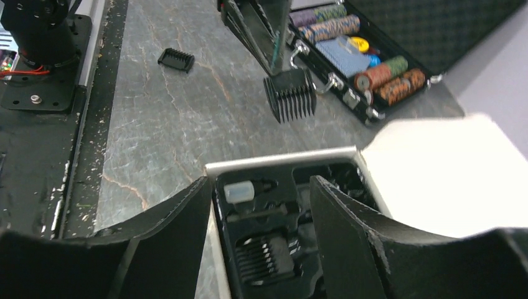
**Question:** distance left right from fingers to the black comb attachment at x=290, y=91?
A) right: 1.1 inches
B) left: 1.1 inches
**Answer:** A

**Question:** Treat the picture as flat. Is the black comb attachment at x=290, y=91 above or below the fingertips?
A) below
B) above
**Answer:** B

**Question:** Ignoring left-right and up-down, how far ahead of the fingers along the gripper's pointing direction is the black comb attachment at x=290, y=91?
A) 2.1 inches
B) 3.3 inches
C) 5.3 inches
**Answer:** C

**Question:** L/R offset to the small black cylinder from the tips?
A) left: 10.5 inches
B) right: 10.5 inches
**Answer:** A

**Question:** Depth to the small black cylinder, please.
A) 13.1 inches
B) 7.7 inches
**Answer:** A

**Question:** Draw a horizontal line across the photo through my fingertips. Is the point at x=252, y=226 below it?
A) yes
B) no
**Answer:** A

